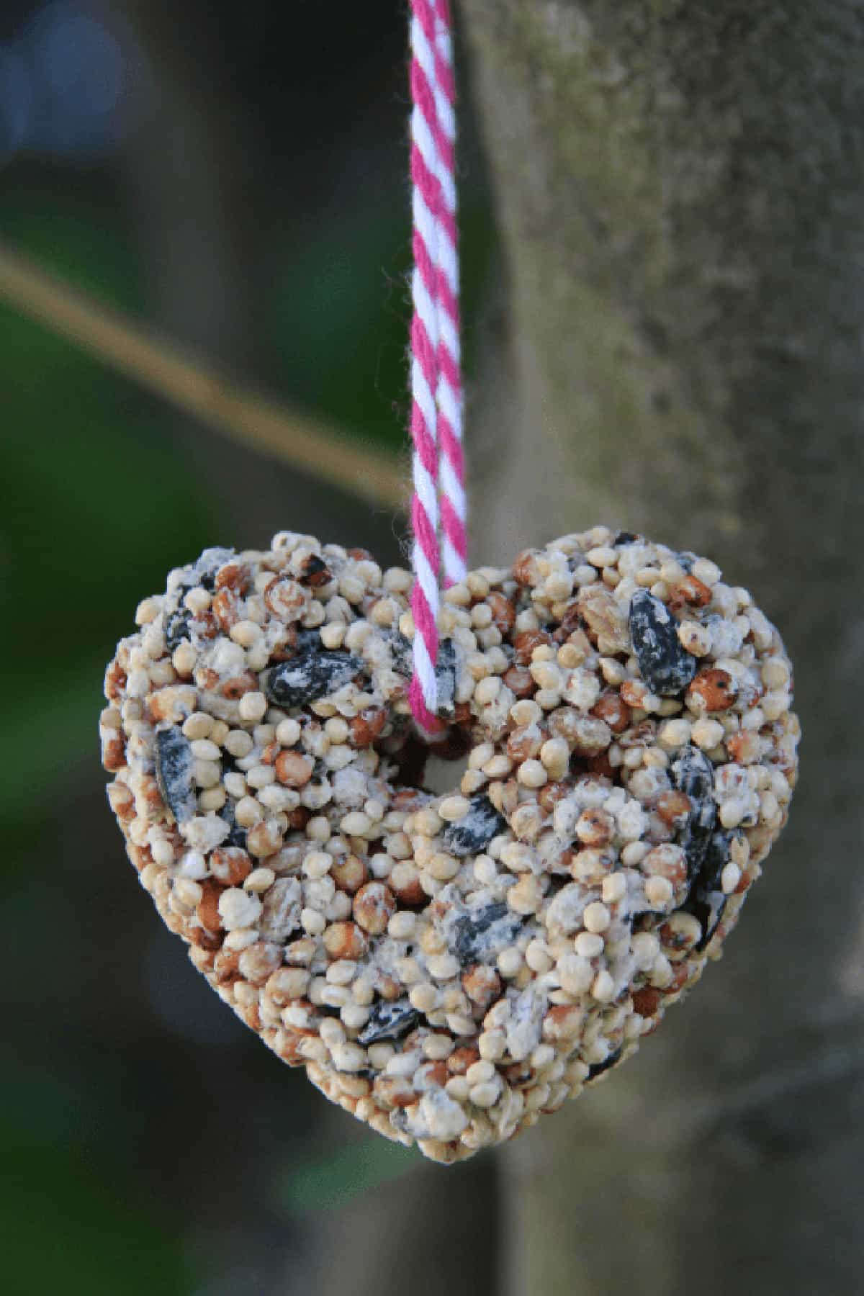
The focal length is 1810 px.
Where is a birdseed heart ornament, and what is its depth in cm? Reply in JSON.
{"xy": [464, 875], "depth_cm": 17.0}
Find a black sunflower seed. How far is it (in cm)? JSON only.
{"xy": [701, 805], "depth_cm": 16.8}
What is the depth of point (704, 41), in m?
0.183
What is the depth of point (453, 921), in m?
0.168
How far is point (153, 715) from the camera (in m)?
0.172
